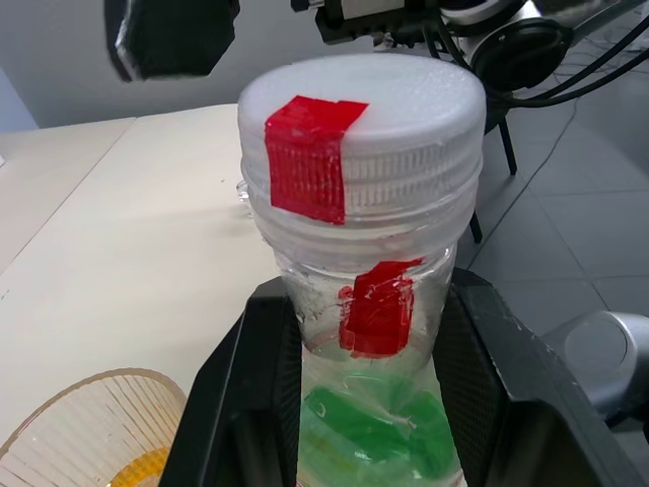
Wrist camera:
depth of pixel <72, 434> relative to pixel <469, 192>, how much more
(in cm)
9.3
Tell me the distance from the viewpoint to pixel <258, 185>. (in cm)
6.1
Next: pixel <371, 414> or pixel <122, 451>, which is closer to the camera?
pixel <371, 414>
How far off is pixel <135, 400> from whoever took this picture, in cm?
16.5
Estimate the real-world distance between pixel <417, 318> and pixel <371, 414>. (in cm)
3.1
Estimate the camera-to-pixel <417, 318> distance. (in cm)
7.1
